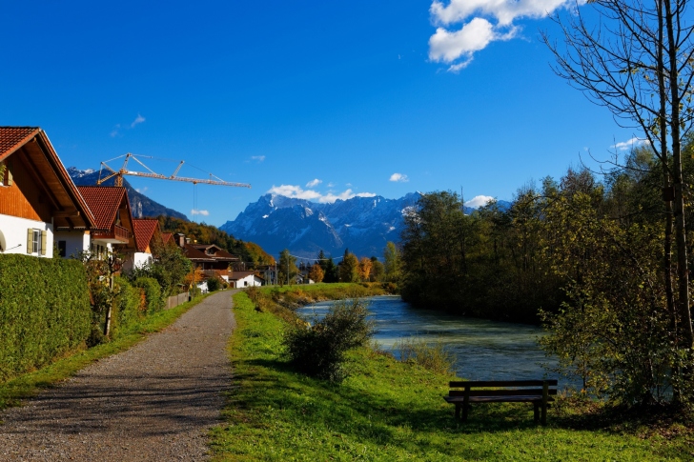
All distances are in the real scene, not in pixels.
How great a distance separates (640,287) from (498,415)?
14.9 ft

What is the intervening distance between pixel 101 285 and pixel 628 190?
31240 millimetres

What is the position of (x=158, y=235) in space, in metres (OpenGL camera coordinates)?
(-17.27, -0.44, -48.88)

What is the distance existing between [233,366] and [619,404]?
9897mm

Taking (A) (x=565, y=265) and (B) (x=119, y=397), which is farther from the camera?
(A) (x=565, y=265)

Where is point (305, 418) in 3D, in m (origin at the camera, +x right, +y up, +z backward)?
(-0.79, -3.60, -10.21)

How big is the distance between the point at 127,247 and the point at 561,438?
35.9 metres

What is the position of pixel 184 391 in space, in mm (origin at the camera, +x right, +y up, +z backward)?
(-3519, -3467, -11539)

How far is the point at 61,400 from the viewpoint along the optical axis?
10266 mm

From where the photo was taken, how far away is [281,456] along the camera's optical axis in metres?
7.80

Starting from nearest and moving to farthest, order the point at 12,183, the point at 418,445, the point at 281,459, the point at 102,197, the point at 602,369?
the point at 281,459 → the point at 418,445 → the point at 602,369 → the point at 12,183 → the point at 102,197

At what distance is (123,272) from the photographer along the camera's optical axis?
32.9 metres

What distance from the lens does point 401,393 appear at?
599 inches

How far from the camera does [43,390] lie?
11.0m

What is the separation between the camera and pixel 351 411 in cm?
1182

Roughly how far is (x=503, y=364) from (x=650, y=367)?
11.2m

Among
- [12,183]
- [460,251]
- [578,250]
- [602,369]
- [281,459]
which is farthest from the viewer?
[460,251]

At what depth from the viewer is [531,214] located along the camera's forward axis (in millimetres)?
14641

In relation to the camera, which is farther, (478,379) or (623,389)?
(478,379)

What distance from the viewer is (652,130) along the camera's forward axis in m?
11.9

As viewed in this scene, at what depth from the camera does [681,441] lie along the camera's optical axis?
35.3 feet

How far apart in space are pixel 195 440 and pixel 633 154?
1915 inches

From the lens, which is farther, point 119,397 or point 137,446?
point 119,397
